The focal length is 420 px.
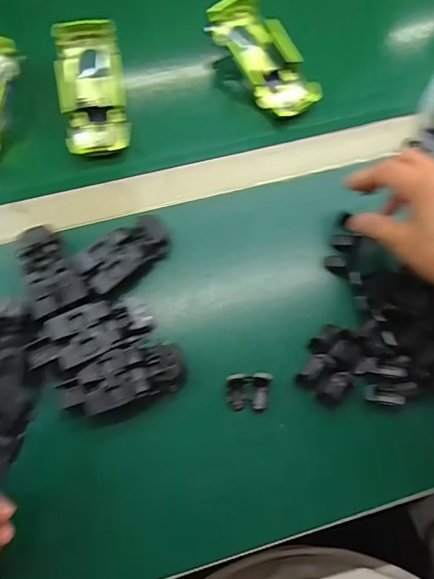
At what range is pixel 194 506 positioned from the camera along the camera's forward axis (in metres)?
0.350

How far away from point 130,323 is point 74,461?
11.8cm

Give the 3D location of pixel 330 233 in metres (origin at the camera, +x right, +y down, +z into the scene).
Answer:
(0.107, -0.053, 0.395)

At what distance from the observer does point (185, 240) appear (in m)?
0.399

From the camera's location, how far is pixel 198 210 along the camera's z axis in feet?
1.357

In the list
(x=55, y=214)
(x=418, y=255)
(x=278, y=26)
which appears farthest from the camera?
(x=278, y=26)

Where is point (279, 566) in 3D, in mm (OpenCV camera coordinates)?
(58, 258, 380)

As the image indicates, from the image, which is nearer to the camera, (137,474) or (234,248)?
(137,474)

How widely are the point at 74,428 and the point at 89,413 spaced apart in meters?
0.029

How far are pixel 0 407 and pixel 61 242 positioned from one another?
15.3 centimetres

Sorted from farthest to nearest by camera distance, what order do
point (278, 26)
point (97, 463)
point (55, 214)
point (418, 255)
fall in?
point (278, 26), point (55, 214), point (97, 463), point (418, 255)

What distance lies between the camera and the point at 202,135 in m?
0.458

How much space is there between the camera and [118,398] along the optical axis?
322 mm

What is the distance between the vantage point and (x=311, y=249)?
39.4 cm

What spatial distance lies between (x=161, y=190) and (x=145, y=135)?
0.244 feet

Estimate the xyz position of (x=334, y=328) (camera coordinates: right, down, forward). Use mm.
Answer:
(99, 33, 354)

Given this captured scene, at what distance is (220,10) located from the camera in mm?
445

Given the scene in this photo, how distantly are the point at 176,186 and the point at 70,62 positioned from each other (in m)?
0.174

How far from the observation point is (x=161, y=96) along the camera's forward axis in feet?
1.522

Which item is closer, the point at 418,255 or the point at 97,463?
the point at 418,255

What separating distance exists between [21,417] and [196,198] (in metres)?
0.247

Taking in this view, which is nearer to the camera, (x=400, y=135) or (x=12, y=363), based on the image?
(x=12, y=363)

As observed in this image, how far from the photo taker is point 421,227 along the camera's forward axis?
0.298 m
